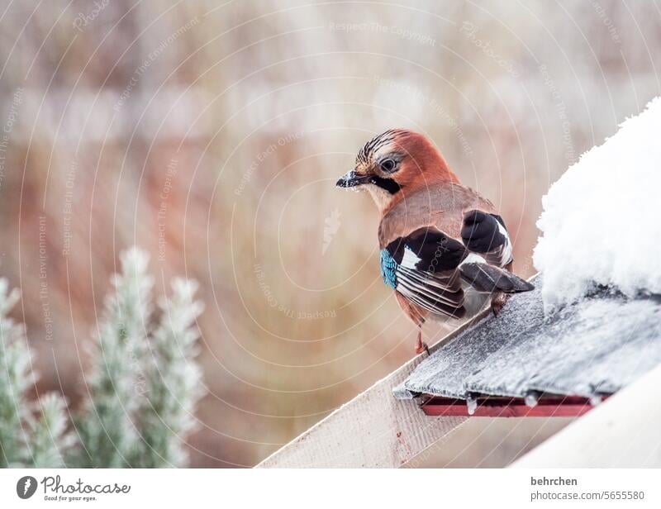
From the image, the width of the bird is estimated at 93 millimetres.
